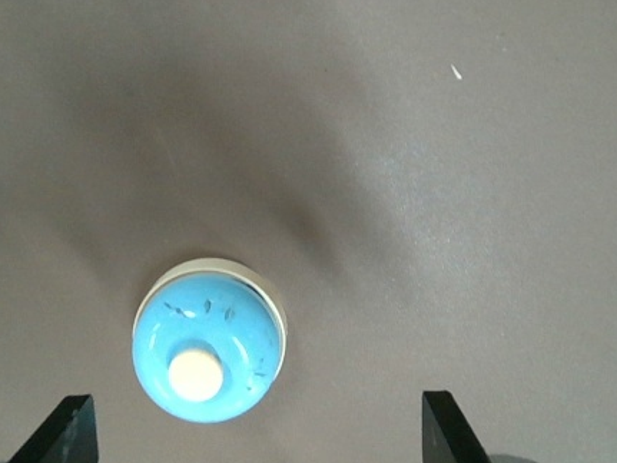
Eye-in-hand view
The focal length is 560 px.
Question: Can you tell how far the blue bell at (x=209, y=344) is from the camera? No need to be exact.
Answer: about 20 cm

Question: need to line up on the blue bell at (x=209, y=344), how much each way
No need to be exact.
Answer: left 2 cm, up 0 cm

